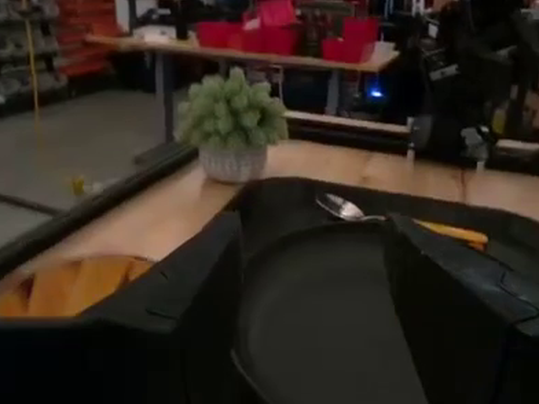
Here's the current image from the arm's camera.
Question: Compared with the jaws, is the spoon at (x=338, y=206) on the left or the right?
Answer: right

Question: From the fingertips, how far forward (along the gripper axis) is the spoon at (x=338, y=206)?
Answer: 38.2 centimeters

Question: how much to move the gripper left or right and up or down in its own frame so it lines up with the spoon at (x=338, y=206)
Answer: right 5.5 centimeters, down 17.6 centimeters

